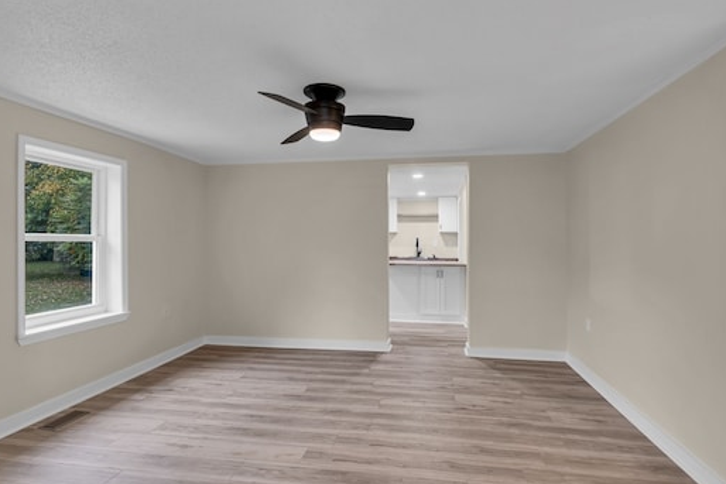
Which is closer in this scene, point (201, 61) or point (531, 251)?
point (201, 61)

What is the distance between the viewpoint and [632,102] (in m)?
2.83

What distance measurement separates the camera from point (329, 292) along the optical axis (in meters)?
4.90

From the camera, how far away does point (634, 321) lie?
2854 mm

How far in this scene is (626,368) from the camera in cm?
299

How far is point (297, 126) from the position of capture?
347 cm

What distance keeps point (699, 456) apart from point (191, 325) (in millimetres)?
4876

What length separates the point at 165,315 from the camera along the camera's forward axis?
4442mm

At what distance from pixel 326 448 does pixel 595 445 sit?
70.0 inches

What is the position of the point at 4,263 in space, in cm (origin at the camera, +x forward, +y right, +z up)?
(276, -251, -15)

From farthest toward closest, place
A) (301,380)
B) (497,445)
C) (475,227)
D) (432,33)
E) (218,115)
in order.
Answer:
(475,227), (301,380), (218,115), (497,445), (432,33)

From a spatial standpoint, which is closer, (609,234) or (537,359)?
(609,234)

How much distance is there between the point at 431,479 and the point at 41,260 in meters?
3.39

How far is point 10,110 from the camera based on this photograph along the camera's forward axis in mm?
2775

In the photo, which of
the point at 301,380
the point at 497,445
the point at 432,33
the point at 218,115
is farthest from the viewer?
the point at 301,380

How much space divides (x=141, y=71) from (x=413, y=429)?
295 cm

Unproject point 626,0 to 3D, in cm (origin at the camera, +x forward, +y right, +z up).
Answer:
(162, 111, 102)

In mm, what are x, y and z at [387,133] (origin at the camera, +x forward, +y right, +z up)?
(3679, 236, 1032)

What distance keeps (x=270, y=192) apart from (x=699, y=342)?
14.3ft

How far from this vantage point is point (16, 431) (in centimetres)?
278

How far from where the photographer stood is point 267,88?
102 inches

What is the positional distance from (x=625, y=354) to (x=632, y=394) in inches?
11.4

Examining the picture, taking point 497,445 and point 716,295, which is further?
point 497,445
